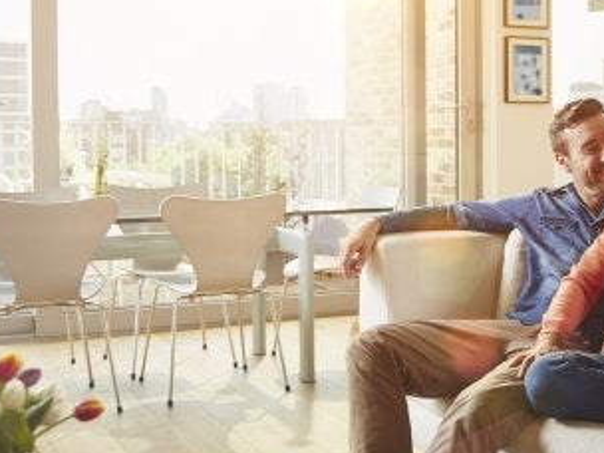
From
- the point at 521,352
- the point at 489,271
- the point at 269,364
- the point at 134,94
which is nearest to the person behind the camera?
the point at 521,352

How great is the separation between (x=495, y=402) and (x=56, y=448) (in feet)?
6.12

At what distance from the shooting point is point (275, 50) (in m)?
6.80

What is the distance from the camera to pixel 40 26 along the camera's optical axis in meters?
6.03

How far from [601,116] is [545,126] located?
4.28 meters

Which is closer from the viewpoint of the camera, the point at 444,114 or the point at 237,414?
the point at 237,414

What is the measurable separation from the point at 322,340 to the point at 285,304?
2.46ft

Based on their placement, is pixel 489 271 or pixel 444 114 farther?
pixel 444 114

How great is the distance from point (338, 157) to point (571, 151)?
416cm

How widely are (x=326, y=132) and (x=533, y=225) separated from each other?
4.04 m

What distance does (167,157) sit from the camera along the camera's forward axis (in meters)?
6.63

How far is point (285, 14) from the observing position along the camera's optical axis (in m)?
6.84

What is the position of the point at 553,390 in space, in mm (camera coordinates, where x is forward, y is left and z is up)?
(2344, -527, -345)

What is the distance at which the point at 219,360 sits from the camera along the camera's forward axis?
5332 millimetres

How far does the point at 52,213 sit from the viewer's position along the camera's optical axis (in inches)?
164

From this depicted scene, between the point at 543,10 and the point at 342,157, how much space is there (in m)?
1.56

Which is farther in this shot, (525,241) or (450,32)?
(450,32)

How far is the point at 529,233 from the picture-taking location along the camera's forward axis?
3.06 m

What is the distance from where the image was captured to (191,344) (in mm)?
5773

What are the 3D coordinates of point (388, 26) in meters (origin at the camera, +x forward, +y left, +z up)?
(7.18, -0.55, 1.26)

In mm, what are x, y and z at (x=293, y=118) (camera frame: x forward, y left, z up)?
(6892, 51, 653)

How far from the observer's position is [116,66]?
20.9 ft

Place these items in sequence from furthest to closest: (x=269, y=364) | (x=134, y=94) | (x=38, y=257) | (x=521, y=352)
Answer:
(x=134, y=94), (x=269, y=364), (x=38, y=257), (x=521, y=352)
